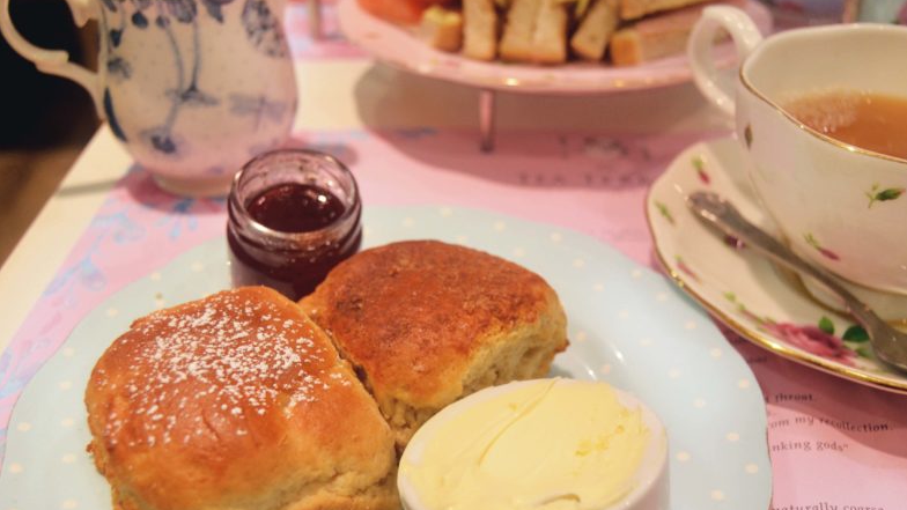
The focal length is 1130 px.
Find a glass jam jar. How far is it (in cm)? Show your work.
Location: (292, 220)
Edge pixels: (258, 283), (326, 153)
Apparent span = sqrt((326 - 258)**2 + (283 - 153)**2) = 147 px
Physical span ~ 4.6 cm
Distance from the camera = focal length * physical span / apparent span = 1130 * 4.6 / 147 = 35.4 cm
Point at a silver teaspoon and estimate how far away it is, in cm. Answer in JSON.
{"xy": [875, 326], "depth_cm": 33.4}
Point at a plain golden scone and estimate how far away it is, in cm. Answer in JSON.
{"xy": [240, 441], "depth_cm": 26.9}
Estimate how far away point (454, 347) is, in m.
0.30
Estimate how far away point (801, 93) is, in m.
0.36
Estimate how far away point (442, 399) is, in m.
0.29
